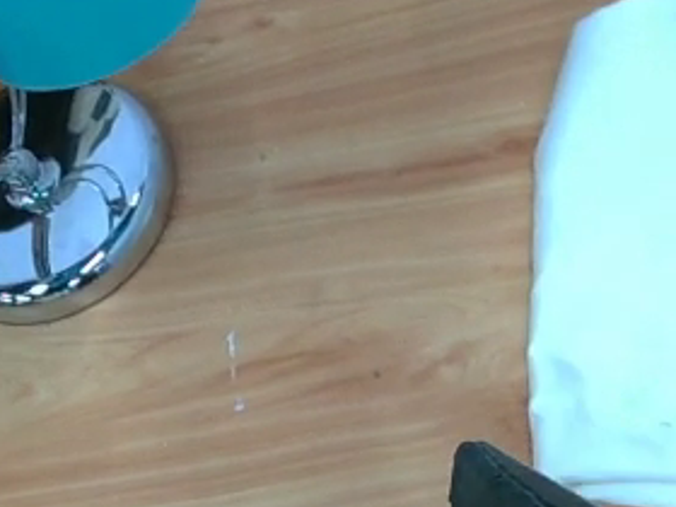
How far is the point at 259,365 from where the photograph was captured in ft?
1.45

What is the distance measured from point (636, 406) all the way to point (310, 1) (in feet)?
0.93

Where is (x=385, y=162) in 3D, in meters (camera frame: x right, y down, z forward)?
(0.022, -0.044, 0.481)

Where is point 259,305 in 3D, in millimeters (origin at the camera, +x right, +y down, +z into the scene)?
(-38, 26, 456)

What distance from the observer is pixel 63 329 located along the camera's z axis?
0.47 metres

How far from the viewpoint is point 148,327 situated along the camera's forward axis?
46.0 centimetres

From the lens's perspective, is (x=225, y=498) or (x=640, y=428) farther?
(x=225, y=498)

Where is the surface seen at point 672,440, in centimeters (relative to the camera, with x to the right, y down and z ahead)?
(12.9, 7.4, 38.0)

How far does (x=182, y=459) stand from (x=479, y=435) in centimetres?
13.4

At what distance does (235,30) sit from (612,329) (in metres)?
0.27

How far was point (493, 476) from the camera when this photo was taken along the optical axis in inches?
5.22

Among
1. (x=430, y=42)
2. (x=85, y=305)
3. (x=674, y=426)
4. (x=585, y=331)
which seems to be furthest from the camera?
(x=430, y=42)

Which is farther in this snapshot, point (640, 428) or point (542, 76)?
point (542, 76)

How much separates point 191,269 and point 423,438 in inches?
5.71

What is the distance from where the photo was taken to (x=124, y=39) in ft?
0.99

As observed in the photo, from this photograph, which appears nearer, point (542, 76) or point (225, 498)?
point (225, 498)

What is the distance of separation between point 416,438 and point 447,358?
3.9 cm

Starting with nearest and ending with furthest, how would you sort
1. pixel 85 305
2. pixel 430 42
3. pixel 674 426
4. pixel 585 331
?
pixel 674 426 → pixel 585 331 → pixel 85 305 → pixel 430 42

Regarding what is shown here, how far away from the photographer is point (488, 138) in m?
0.48

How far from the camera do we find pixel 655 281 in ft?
1.34

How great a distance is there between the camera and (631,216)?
42.5 centimetres

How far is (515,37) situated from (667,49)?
7.9 centimetres

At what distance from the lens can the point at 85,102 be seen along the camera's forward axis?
19.86 inches
